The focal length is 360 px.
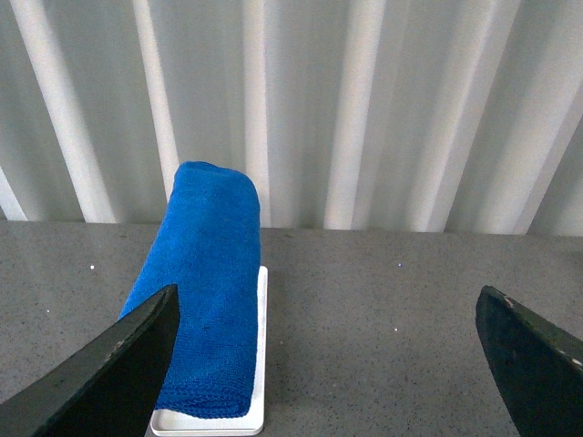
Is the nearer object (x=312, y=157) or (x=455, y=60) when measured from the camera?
(x=455, y=60)

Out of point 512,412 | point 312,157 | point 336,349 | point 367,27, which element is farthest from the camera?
point 312,157

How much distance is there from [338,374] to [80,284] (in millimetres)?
388

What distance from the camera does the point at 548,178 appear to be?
0.634 m

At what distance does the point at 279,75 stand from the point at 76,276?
0.426 m

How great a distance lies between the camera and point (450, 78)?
1.825 feet

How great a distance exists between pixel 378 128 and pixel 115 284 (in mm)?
472

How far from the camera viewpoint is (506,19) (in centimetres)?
50.3

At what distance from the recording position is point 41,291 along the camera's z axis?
0.512 meters

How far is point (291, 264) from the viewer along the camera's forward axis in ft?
1.940

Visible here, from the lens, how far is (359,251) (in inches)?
24.83

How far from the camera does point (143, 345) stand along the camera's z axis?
0.079 meters

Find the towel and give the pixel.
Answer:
(205, 283)

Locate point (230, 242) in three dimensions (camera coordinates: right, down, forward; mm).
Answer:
(-56, 17, 342)

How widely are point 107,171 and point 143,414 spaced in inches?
24.61

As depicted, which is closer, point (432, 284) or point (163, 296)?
point (163, 296)

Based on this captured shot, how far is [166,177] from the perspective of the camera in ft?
2.051

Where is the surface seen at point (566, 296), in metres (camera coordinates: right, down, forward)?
(0.421, 0.110, 0.552)
